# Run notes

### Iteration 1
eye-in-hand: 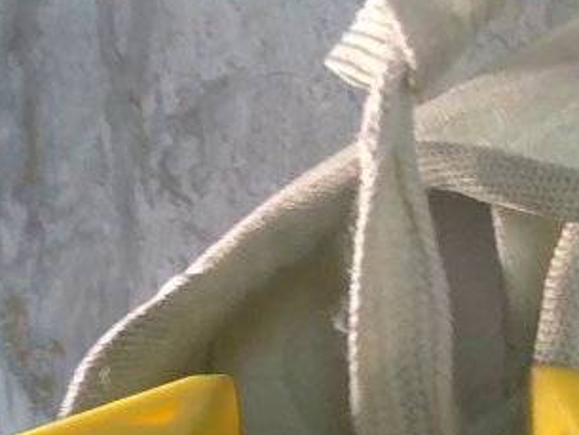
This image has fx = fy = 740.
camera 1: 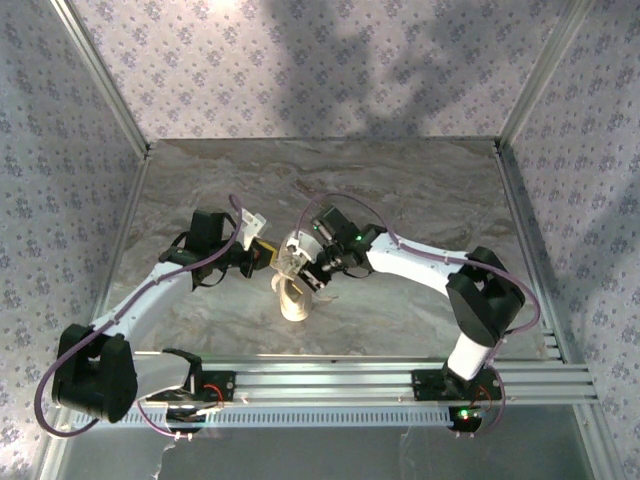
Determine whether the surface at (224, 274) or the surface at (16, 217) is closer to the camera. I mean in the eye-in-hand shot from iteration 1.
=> the surface at (224, 274)

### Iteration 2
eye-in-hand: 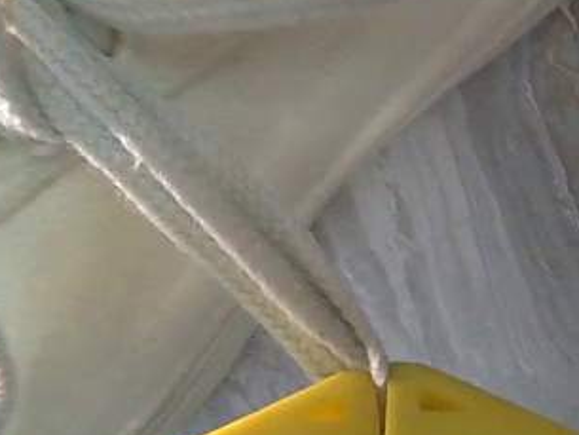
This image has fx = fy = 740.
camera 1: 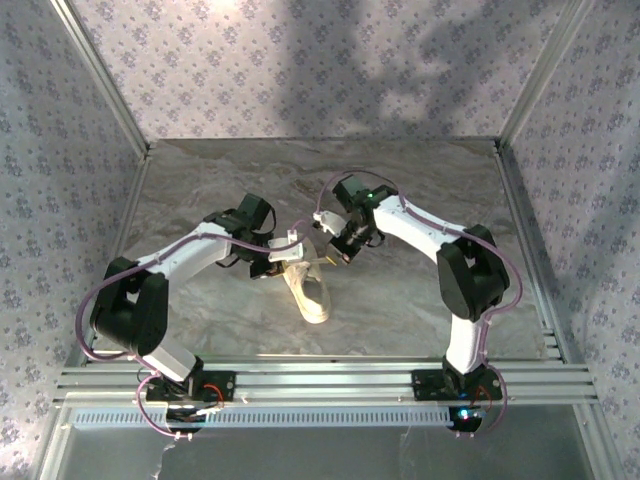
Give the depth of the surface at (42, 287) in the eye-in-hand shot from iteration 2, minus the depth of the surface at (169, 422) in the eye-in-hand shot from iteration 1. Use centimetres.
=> 3.4 centimetres
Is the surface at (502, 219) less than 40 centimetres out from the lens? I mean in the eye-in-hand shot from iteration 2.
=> yep
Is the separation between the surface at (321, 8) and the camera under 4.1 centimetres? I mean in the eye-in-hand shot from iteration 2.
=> nope
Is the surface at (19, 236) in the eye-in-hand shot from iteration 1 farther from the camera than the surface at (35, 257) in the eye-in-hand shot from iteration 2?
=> yep
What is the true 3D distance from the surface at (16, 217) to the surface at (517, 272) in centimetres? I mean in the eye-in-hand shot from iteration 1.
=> 19.1 centimetres
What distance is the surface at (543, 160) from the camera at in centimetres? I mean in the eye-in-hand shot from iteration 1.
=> 9.6 centimetres
